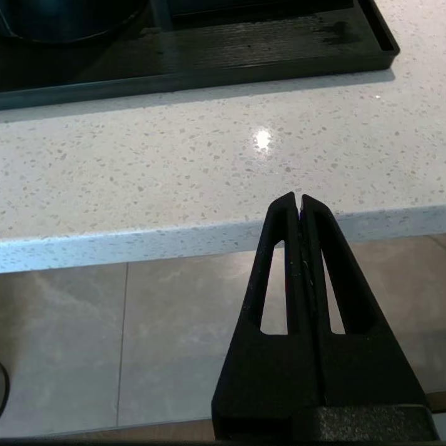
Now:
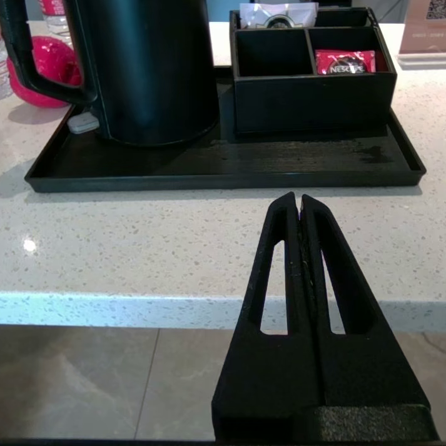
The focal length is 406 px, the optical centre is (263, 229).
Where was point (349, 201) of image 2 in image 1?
[312, 95]
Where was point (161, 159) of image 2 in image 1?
[81, 59]
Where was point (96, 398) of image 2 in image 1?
[77, 308]
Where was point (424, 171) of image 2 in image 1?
[397, 50]
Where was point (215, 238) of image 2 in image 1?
[159, 155]
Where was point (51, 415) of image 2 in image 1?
[36, 329]
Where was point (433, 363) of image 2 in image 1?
[400, 240]
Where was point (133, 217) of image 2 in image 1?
[57, 139]
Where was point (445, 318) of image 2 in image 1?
[420, 223]
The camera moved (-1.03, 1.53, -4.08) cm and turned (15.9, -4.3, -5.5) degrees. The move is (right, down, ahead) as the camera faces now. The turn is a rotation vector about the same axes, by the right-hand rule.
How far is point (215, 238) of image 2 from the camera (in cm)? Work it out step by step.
Same point in image 1: (159, 155)
Lens distortion: small
Corrected for the turn = (159, 155) rotated by (-15.9, 4.3, 5.5) degrees = (194, 261)
Shift in y = 261 − 238 = 23 px
Pixels from centre = 261 − 229 = 32 px
Depth = (focal length × move down − pixels from centre × move ahead) / shift = (406 × 1.53 − 32 × (-4.08)) / 23 = (621.18 − (-130.56)) / 23 = 751.74 / 23 = 32.7 cm
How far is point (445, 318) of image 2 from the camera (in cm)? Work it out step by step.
Same point in image 1: (420, 223)
Lens distortion: small
Corrected for the turn = (420, 223) rotated by (-15.9, 4.3, 5.5) degrees = (458, 358)
Shift in y = 358 − 318 = 40 px
Pixels from centre = 358 − 229 = 129 px
Depth = (focal length × move down − pixels from centre × move ahead) / shift = (406 × 1.53 − 129 × (-4.08)) / 40 = (621.18 − (-526.32)) / 40 = 1147.5 / 40 = 28.7 cm
